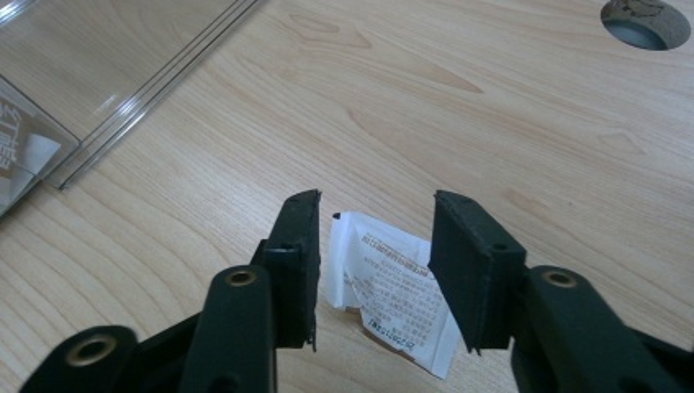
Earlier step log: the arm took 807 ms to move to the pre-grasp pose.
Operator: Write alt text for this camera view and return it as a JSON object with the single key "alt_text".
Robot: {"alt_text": "A robot gripper with its jaws open over a small printed packet on a wood-grain surface, with a clear container at the upper left."}
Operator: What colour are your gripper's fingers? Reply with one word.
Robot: Black
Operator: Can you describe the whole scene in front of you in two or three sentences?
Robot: My two gripper jaws are open on either side of a small packet with printed text, lying on a light wood-grain surface. At the upper left is a clear, see-through container with something brown and white at its near end. A round hole in the surface is visible at the upper right.
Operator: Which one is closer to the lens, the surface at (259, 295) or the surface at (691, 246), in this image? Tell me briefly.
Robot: Should be the surface at (259, 295).
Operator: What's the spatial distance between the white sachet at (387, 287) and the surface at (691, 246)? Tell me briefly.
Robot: My estimate is 135 millimetres.
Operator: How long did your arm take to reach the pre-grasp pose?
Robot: It took 807 ms to reach the pre-grasp pose.
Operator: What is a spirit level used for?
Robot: A spirit level is used to check whether a surface is perfectly horizontal or vertical.
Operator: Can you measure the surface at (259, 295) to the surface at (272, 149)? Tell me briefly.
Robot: The distance is about 131 millimetres.
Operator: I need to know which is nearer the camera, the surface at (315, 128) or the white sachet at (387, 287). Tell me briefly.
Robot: It looks like the white sachet at (387, 287) is nearer.
